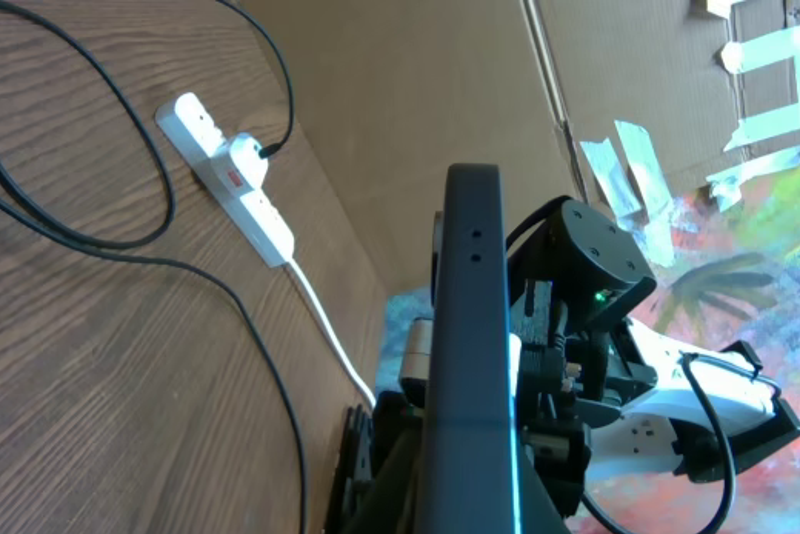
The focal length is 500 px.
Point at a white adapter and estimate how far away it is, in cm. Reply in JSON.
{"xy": [226, 162], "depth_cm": 49.7}
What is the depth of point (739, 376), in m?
0.413
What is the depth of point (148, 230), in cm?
41.4
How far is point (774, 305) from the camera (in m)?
1.124
